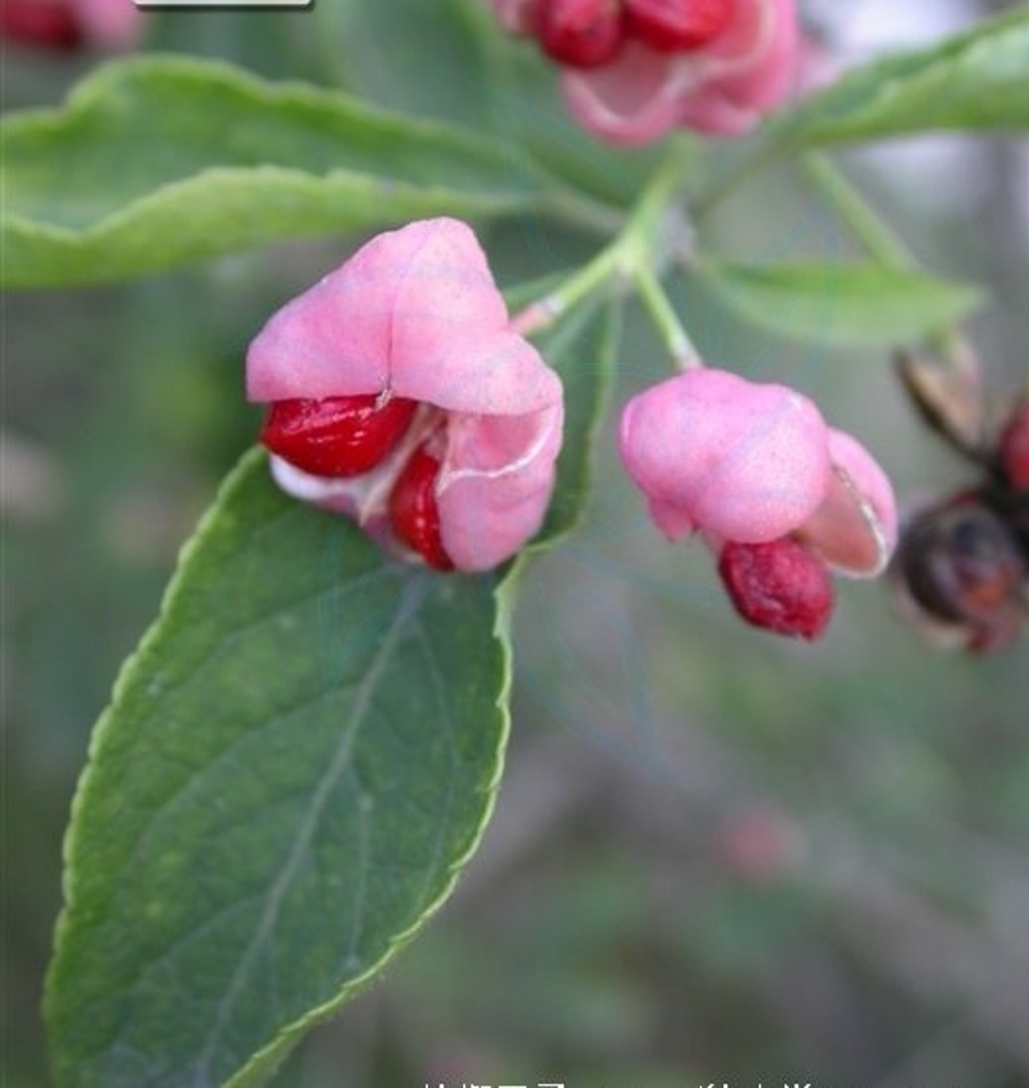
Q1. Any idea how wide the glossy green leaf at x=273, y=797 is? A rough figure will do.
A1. It's about 16 millimeters across.

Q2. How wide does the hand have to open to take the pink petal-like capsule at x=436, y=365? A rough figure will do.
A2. The pink petal-like capsule at x=436, y=365: about 13 millimeters.

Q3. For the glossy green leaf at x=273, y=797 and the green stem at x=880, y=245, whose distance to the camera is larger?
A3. The more distant is the green stem.

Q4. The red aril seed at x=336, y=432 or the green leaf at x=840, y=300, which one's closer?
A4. The red aril seed is nearer the lens.

